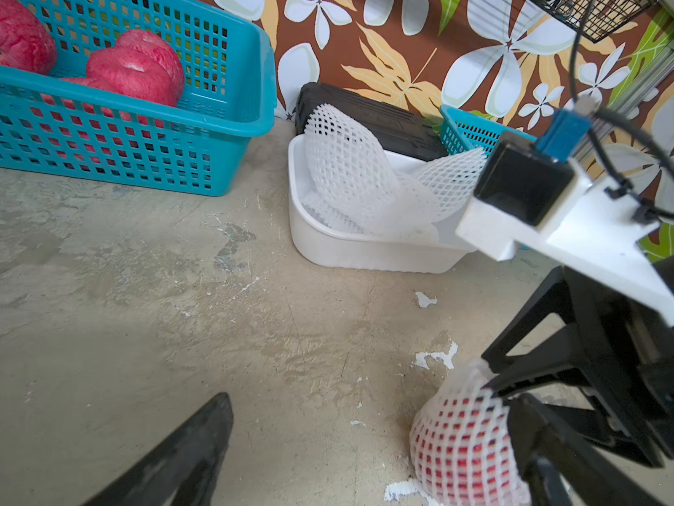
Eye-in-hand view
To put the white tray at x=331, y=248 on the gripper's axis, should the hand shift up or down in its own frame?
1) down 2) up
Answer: 1
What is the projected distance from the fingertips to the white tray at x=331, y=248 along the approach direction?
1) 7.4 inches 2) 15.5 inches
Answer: 1
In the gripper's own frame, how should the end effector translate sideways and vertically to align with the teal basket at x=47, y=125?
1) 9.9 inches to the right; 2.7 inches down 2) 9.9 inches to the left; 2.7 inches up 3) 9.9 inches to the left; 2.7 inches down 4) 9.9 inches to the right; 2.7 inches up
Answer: 2
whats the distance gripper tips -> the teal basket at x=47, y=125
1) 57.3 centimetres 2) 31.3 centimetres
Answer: 2
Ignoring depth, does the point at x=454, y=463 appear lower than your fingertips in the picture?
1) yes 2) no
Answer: 1
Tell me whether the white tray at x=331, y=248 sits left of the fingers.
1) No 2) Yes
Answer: 2
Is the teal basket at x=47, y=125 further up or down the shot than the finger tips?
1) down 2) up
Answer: 2
